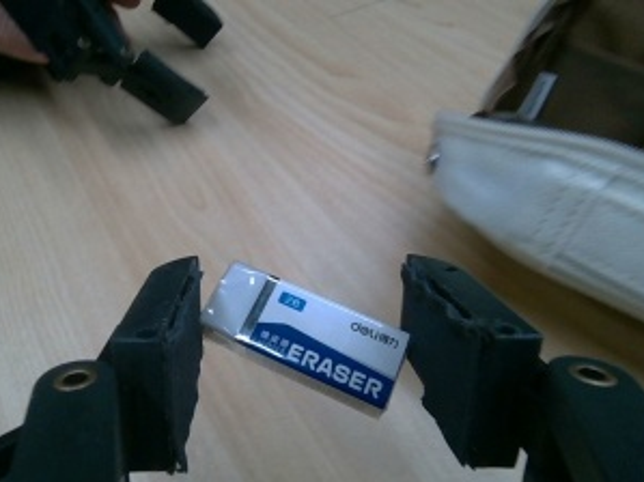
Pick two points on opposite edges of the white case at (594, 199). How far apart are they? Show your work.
Physical size ~ 4.0 cm
Edges: (556, 280), (621, 144)
Apparent size = sqrt((621 - 556)**2 + (280 - 144)**2) = 151 px
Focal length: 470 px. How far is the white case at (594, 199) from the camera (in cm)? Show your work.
Depth = focal length * physical size / apparent size = 470 * 4.0 / 151 = 12.5 cm
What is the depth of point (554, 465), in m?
0.063
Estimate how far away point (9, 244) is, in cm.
20.7
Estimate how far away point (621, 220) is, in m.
0.120
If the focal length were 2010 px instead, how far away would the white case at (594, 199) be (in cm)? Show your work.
Depth = focal length * physical size / apparent size = 2010 * 4.0 / 151 = 53.2 cm
